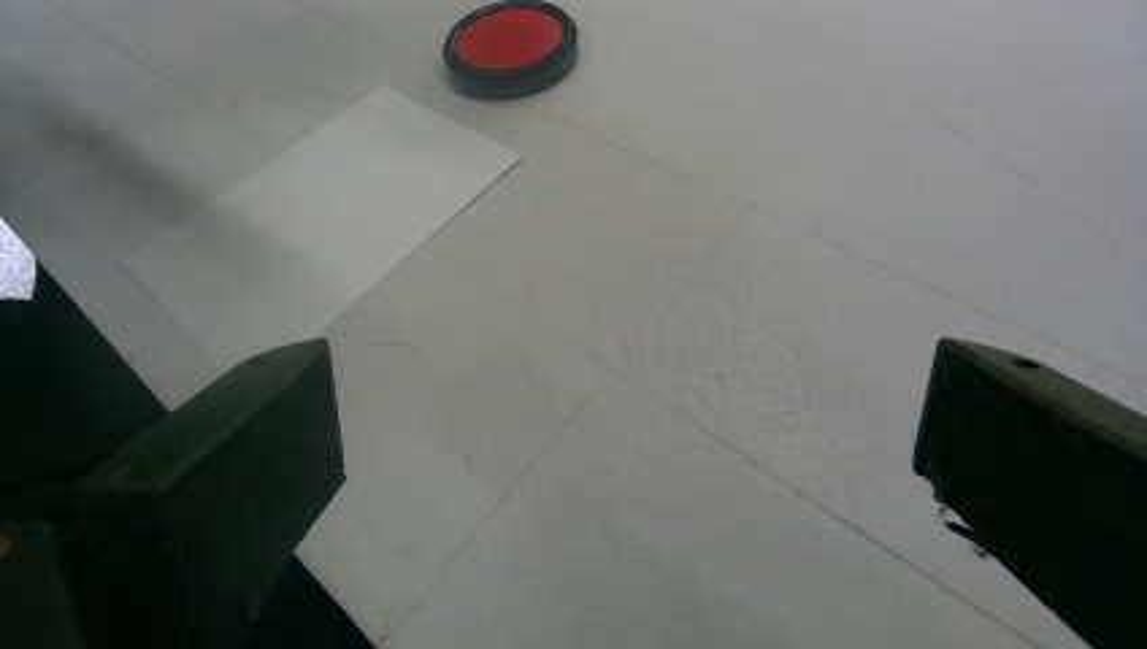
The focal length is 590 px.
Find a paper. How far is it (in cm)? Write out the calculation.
Pixel: (255, 271)
Opposite edges: (181, 323), (465, 131)
Apparent span = sqrt((465 - 181)^2 + (323 - 131)^2) = 343 px
True span: about 14.7 cm
Depth = focal length * true span / apparent span = 590 * 14.7 / 343 = 25.3 cm
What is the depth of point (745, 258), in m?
0.22
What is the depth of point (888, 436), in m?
0.18
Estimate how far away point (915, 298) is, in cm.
20.4
